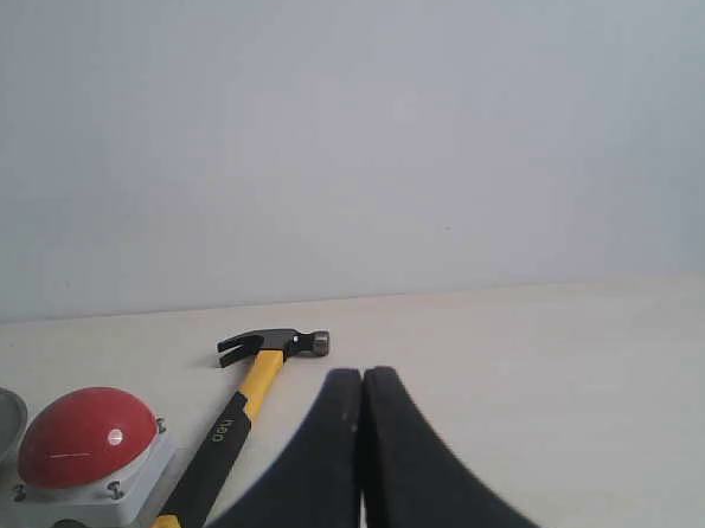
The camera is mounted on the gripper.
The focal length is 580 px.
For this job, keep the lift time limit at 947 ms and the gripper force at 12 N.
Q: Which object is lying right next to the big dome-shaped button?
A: A hammer is lying next to the button.
Q: how much behind the spot at pixel (626, 498) is the hammer @ (235, 425)
A: 2.9 in
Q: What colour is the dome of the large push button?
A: Red
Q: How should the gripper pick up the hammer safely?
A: Grip it firmly around the handle and allow for the heavy head tipping it.
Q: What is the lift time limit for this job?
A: 947 ms
